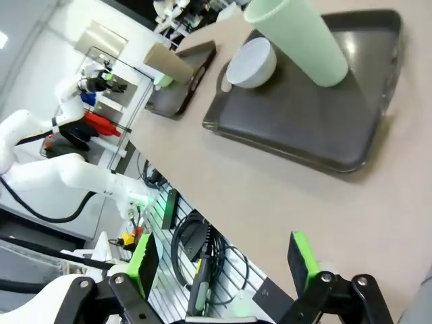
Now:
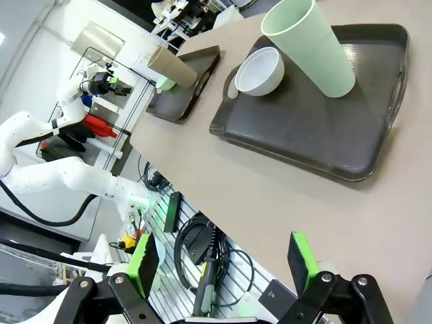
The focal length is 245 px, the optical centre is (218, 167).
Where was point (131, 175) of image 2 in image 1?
[132, 173]
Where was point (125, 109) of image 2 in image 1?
[129, 108]
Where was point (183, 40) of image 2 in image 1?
[183, 37]
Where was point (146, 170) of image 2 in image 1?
[146, 167]
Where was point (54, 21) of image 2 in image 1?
[57, 22]
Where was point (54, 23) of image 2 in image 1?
[57, 24]
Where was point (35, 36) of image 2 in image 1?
[38, 36]
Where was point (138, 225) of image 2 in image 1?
[137, 222]
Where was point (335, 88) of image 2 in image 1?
[327, 77]
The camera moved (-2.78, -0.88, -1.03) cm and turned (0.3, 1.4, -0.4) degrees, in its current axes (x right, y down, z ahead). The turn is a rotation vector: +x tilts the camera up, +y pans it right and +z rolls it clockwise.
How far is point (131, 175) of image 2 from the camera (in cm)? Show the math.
Same point in image 1: (132, 173)
Lens distortion: small
With the camera's turn undone = (132, 173) rotated by (-0.3, -1.4, 0.4) degrees = (125, 174)
Shift in x = 125 − 131 = -6 px, too small to triangulate
Depth ≈ 349.7 cm
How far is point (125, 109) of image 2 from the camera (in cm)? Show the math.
Same point in image 1: (129, 108)
Lens distortion: too large to triangulate
Depth ≈ 423.0 cm
